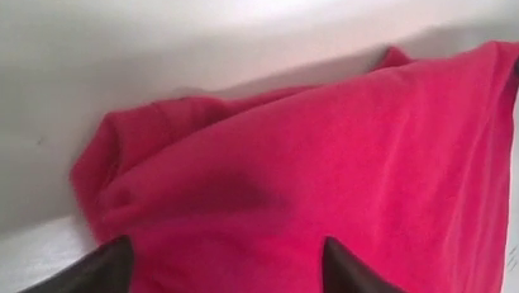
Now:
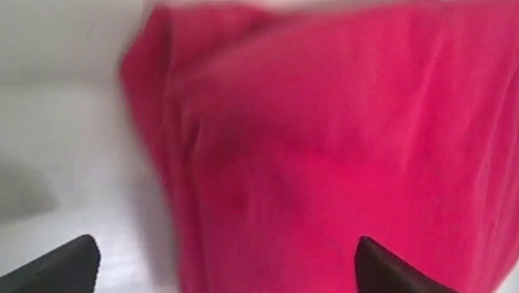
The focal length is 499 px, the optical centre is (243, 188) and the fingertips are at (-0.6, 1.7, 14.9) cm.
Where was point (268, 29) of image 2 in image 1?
[224, 118]
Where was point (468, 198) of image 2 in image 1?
[440, 257]
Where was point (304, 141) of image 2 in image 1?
[261, 228]
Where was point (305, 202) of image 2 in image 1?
[267, 286]
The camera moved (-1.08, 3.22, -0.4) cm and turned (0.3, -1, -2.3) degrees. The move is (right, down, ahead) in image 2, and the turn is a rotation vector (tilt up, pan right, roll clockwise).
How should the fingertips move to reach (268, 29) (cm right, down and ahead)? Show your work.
In image 1: (224, 118)
Lens distortion: small
Without the rotation = (224, 118) rotated by (-0.3, 1, 2.3) degrees = (235, 120)
Disparity in y = 120 − 29 = 91 px
Pixels from centre = 120 − 188 = -68 px
Depth = (focal length × move down − pixels from centre × move ahead) / disparity = (499 × 3.22 − (-68) × (-0.4)) / 91 = (1606.78 − 27.2) / 91 = 1579.58 / 91 = 17.4 cm
Right of the camera = (x − centre x) × depth / focal length = (268 − 243) × 17.4 / 499 = 0.9 cm
Down from the camera = (y − centre y) × depth / focal length = (29 − 188) × 17.4 / 499 = -5.5 cm
From the fingertips = (right, down, depth) − fingertips = (0.9, -5.5, 17.4) − (-0.6, 1.7, 14.9) = (1.5, -7.2, 2.5) cm
Between the fingers? no
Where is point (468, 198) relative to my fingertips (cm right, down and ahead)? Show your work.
In image 1: (440, 257)
Lens distortion: small
Without the rotation = (440, 257) rotated by (-0.3, 1, 2.3) degrees = (447, 268)
Disparity in y = 268 − 198 = 70 px
Pixels from centre = 268 − 188 = 80 px
Depth = (focal length × move down − pixels from centre × move ahead) / disparity = (499 × 3.22 − 80 × (-0.4)) / 70 = (1606.78 − (-32)) / 70 = 1638.78 / 70 = 23.4 cm
Right of the camera ≈ 10.7 cm
Down from the camera ≈ 0.5 cm
From the fingertips = (right, down, depth) − fingertips = (10.7, 0.5, 23.4) − (-0.6, 1.7, 14.9) = (11.3, -1.2, 8.5) cm
Between the fingers? no
